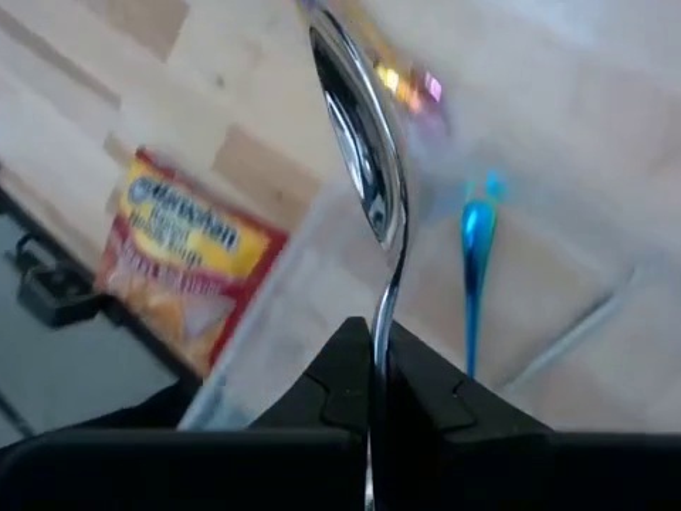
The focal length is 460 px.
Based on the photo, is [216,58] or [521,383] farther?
[216,58]

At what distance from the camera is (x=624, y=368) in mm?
253

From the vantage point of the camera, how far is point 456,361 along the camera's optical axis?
287 mm

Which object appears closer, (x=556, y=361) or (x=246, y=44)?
(x=556, y=361)

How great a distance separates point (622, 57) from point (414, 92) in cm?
10.7

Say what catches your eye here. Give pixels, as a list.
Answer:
- silver spoon (361,149)

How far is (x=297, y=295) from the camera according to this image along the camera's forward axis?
323 millimetres

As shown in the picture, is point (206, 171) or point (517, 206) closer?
point (517, 206)

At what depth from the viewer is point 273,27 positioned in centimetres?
30.7

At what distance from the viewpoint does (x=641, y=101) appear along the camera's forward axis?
0.24 meters

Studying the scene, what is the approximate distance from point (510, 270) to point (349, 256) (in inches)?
3.89

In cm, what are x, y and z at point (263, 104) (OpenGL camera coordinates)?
(-5.3, 10.3, -31.6)

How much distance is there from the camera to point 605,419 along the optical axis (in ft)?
0.85

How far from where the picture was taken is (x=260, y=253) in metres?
0.30

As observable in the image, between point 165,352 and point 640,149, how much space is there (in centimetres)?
35.1

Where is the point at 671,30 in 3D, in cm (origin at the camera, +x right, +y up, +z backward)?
(16.2, 11.0, -22.9)

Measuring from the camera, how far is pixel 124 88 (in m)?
0.36

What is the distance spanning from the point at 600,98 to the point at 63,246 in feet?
1.39
